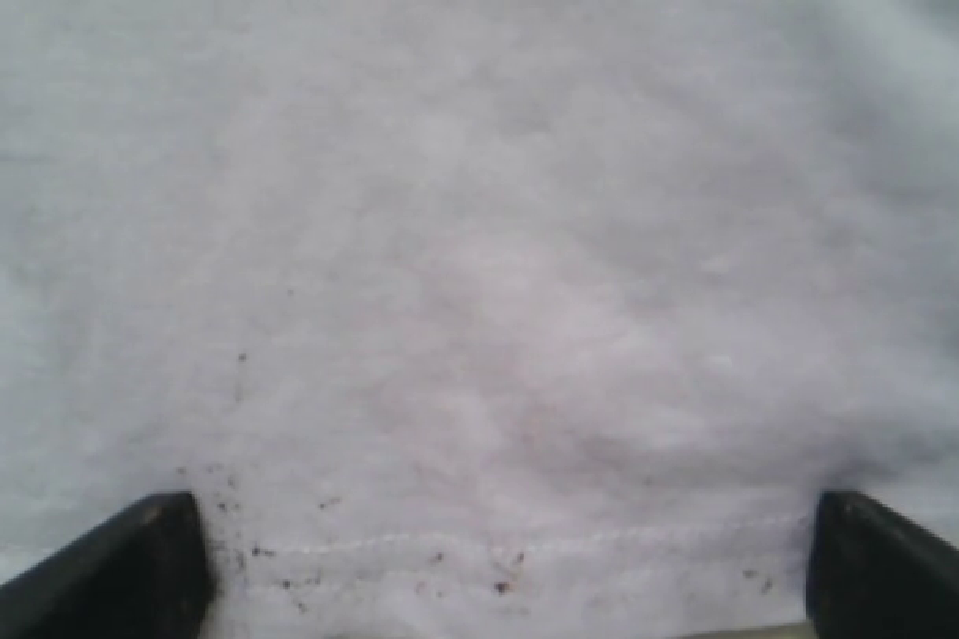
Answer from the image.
> Give the pixel coordinates of the stitched hem. If something is missing from the image, reply null.
(504, 551)
